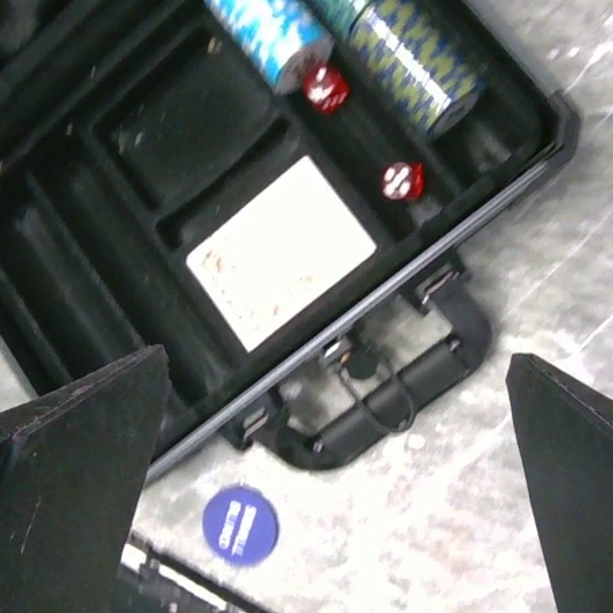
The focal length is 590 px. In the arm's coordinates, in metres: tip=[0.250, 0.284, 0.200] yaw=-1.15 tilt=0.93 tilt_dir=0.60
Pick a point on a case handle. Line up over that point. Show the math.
Case handle: at (381, 416)
Going straight down, the gripper lands at: (428, 332)
Error right in the image ~ -0.023 m
Error up in the image ~ -0.044 m
Image right, in the arm's axes = (cos(yaw), sin(yaw)) = (cos(-1.15), sin(-1.15)) = (0.408, -0.913)
Image up, in the arm's axes = (-sin(yaw), cos(yaw)) = (0.913, 0.408)
Move = error right * image right + error up * image up = -0.023 * (0.408, -0.913) + (-0.044) * (0.913, 0.408) = (-0.050, 0.003) m
Target = tip + move = (0.250, 0.284) + (-0.050, 0.003) = (0.200, 0.287) m
Distance to move = sqrt((-0.050)**2 + 0.003**2) = 0.050 m
Already lined up (within 0.02 m)? 0.050 >= 0.02, so no
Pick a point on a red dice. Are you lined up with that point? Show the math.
Red dice: at (324, 83)
Going straight down, the gripper lands at: (428, 332)
Error right in the image ~ -0.051 m
Error up in the image ~ 0.136 m
Image right, in the arm's axes = (cos(yaw), sin(yaw)) = (cos(-1.15), sin(-1.15)) = (0.408, -0.913)
Image up, in the arm's axes = (-sin(yaw), cos(yaw)) = (0.913, 0.408)
Move = error right * image right + error up * image up = -0.051 * (0.408, -0.913) + 0.136 * (0.913, 0.408) = (0.103, 0.102) m
Target = tip + move = (0.250, 0.284) + (0.103, 0.102) = (0.353, 0.386) m
Distance to move = sqrt(0.103**2 + 0.102**2) = 0.145 m
Lined up (within 0.02 m)? 0.145 >= 0.02, so no
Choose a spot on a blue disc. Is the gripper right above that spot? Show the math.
Blue disc: at (241, 524)
Going straight down, the gripper lands at: (428, 332)
Error right in the image ~ -0.114 m
Error up in the image ~ -0.117 m
Image right, in the arm's axes = (cos(yaw), sin(yaw)) = (cos(-1.15), sin(-1.15)) = (0.408, -0.913)
Image up, in the arm's axes = (-sin(yaw), cos(yaw)) = (0.913, 0.408)
Move = error right * image right + error up * image up = -0.114 * (0.408, -0.913) + (-0.117) * (0.913, 0.408) = (-0.153, 0.056) m
Target = tip + move = (0.250, 0.284) + (-0.153, 0.056) = (0.097, 0.340) m
Distance to move = sqrt((-0.153)**2 + 0.056**2) = 0.163 m
Lined up (within 0.02 m)? 0.163 >= 0.02, so no
